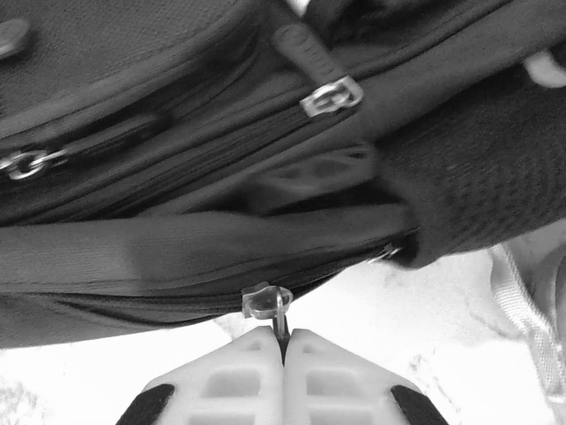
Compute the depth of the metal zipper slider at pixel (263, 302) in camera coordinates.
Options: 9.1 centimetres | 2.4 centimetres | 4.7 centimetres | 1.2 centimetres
9.1 centimetres

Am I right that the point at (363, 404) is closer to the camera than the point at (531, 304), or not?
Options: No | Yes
Yes

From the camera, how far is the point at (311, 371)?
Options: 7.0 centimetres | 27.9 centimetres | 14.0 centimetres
7.0 centimetres

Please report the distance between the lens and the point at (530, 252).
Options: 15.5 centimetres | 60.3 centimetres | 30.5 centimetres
15.5 centimetres

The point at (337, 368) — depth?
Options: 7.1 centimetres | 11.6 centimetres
7.1 centimetres

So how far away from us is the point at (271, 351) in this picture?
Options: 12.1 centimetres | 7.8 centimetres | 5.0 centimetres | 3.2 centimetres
7.8 centimetres

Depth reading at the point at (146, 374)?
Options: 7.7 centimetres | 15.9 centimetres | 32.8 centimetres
15.9 centimetres

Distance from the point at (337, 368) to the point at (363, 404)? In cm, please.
1.2 centimetres

